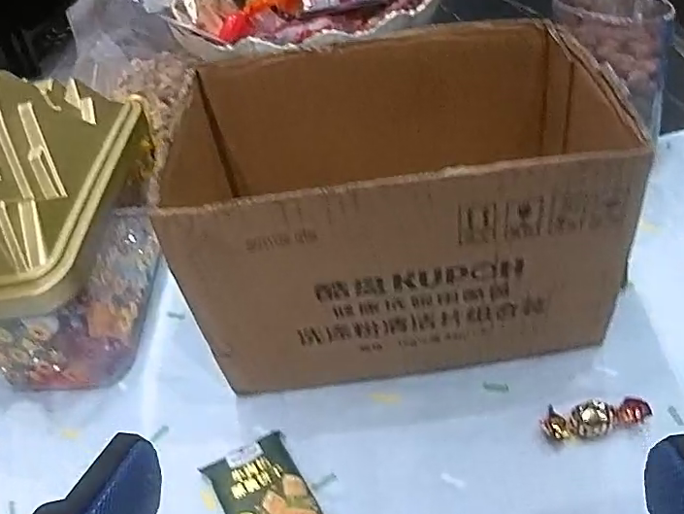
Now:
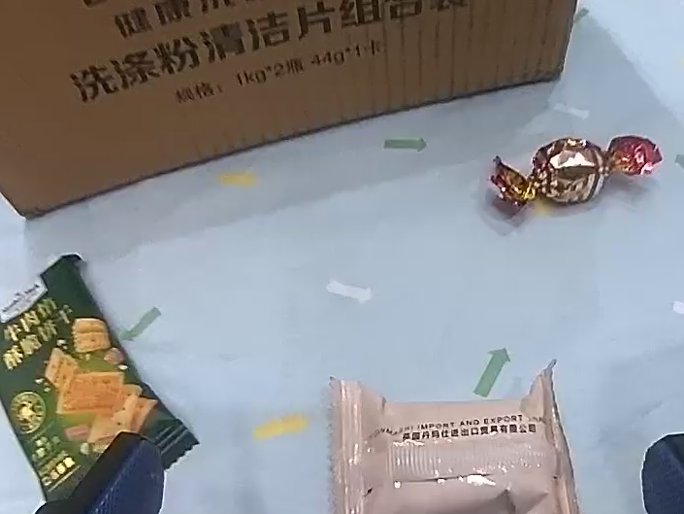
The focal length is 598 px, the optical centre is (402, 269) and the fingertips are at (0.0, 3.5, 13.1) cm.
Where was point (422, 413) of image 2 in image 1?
out of view
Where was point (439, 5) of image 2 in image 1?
[526, 312]
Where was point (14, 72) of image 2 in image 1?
[261, 324]
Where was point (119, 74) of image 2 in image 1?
[328, 334]
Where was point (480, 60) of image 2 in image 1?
[549, 337]
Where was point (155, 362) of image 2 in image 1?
[332, 506]
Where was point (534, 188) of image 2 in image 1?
[569, 429]
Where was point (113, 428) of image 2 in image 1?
out of view
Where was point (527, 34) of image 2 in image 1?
[581, 322]
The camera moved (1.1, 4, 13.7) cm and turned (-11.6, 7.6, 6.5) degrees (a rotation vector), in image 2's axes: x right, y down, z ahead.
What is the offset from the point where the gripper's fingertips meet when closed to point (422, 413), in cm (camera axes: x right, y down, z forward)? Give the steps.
Same point in image 1: out of view, so can't triangulate
Depth ≈ 14.4 cm
Right of the camera = (x - centre x) × depth / focal length = (422 - 402) × 14.4 / 598 = 0.5 cm
Down from the camera = (y - centre y) × depth / focal length = (413 - 269) × 14.4 / 598 = 3.5 cm
From the fingertips = (right, down, depth) - fingertips = (0.5, 3.5, 14.4) - (0.0, 3.5, 13.1) = (0.5, 0.0, 1.3) cm
Between the fingers? maybe
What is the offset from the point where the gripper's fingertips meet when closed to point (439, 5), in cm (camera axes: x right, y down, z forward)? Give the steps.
Same point in image 1: (526, 312)
Lens distortion: too large to triangulate
Depth ≈ 18.5 cm
Right of the camera ≈ 1.2 cm
Down from the camera ≈ -8.8 cm
From the fingertips = (right, down, depth) - fingertips = (1.2, -8.8, 18.5) - (0.0, 3.5, 13.1) = (1.2, -12.3, 5.4) cm
Between the fingers? no
